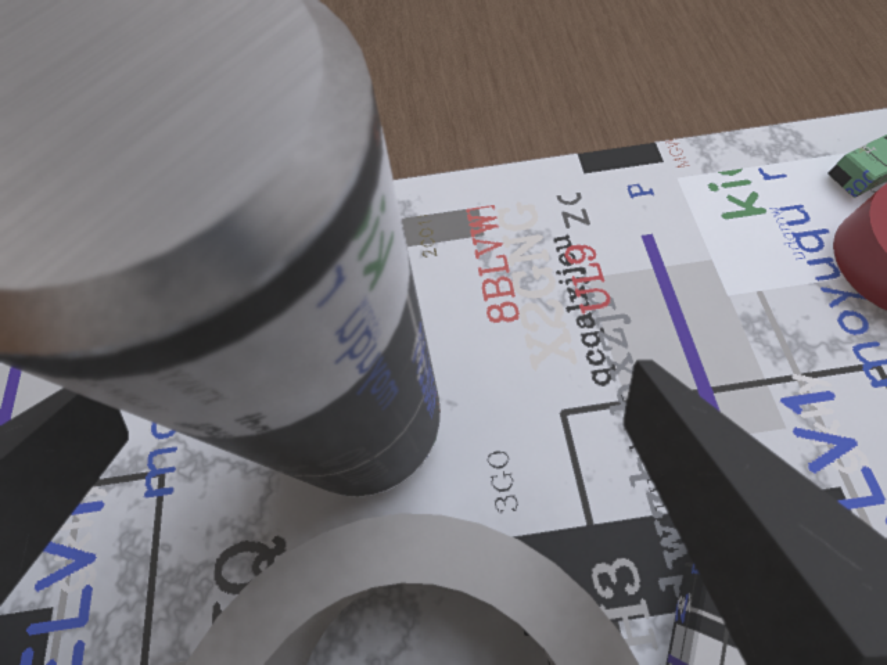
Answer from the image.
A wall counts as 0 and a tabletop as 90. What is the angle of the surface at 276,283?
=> ~1 deg
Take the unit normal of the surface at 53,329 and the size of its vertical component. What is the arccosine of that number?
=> ~45 deg
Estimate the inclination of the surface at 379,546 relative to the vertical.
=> ~90 deg
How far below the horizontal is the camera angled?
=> ~66 deg
